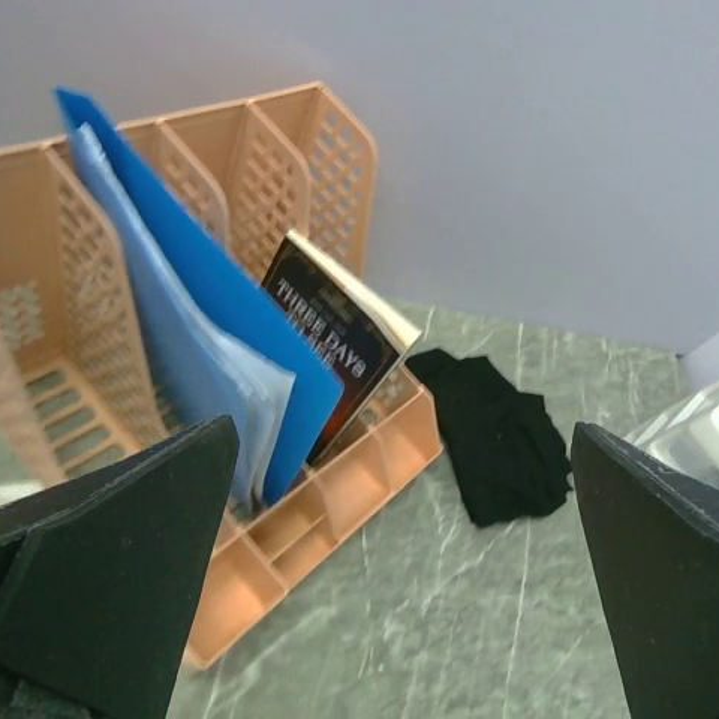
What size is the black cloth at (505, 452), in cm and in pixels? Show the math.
True size ≈ 22.0 cm
Endpoints: (467, 358), (531, 516)
Apparent size = √((531 - 467)² + (516 - 358)²) = 170 px
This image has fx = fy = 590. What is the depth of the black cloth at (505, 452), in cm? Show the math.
Depth = focal length · true size / apparent size = 590 · 22.0 / 170 = 76.4 cm
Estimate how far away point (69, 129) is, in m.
0.356
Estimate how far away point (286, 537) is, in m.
0.547
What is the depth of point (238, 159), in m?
0.515
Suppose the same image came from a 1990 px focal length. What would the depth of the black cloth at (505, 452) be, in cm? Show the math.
Depth = focal length · true size / apparent size = 1990 · 22.0 / 170 = 257.5 cm
